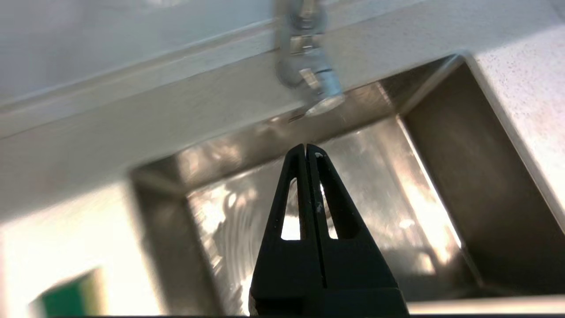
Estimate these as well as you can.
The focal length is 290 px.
Q: checking depth order, the surface at (x=523, y=229) or the surface at (x=396, y=265) nearer the camera?
A: the surface at (x=523, y=229)
Q: Which has more distance from the camera: the surface at (x=431, y=271) or the surface at (x=67, y=302)?
A: the surface at (x=431, y=271)
Q: What's the length of the vector from the surface at (x=396, y=265) to the surface at (x=523, y=229)?
A: around 7.6 inches
Q: How much further from the camera does the surface at (x=462, y=123) appear to be than the surface at (x=190, y=66)?
A: around 2.5 inches
Q: Report the point-to-point distance between the surface at (x=431, y=271) and the surface at (x=47, y=60).
A: around 23.8 inches
Q: Tell me the distance between the surface at (x=462, y=123) and the surface at (x=190, y=66).
A: around 15.4 inches
Q: From this vantage point, how far off is the surface at (x=47, y=60)?
A: around 10.7 inches
